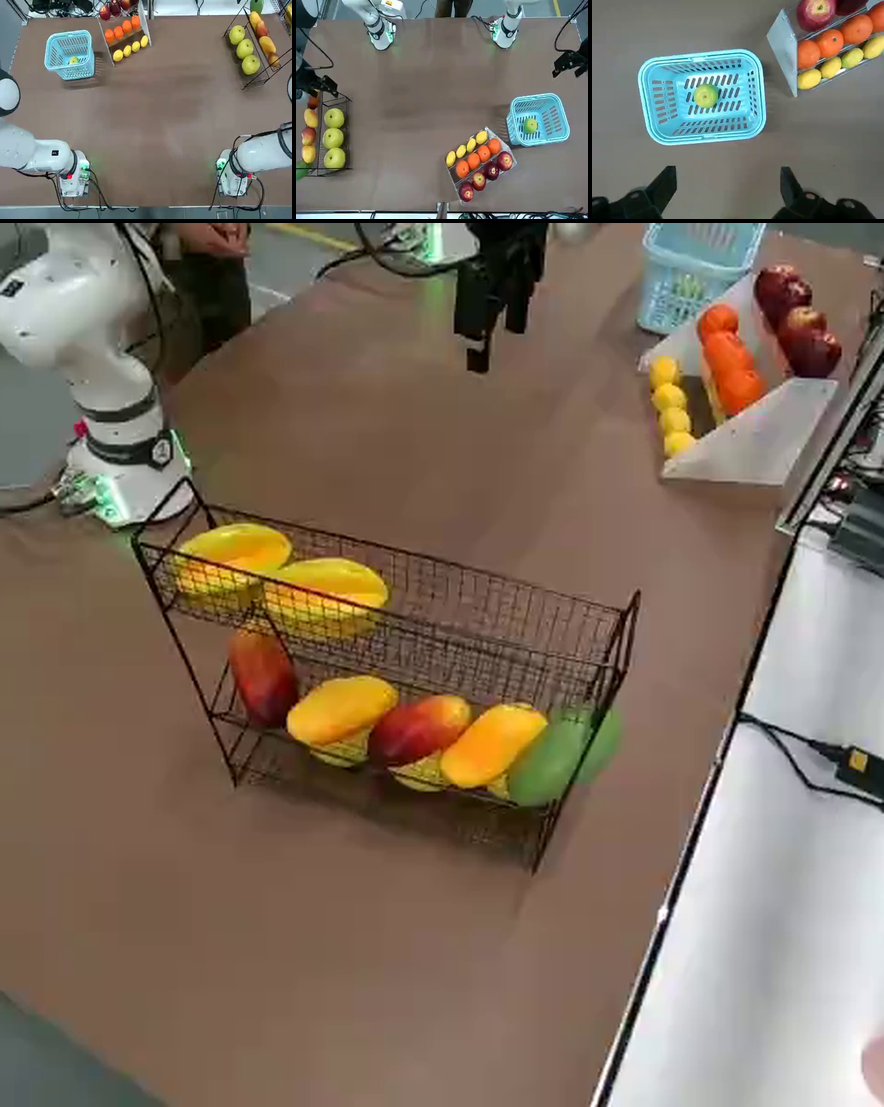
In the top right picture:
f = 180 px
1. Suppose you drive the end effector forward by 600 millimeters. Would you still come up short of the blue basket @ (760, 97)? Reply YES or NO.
NO
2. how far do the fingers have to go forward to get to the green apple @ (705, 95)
423 millimeters
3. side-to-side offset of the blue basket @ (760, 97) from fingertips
right: 58 millimeters
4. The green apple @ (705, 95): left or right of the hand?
left
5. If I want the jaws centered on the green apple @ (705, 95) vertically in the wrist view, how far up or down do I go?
up: 49 millimeters
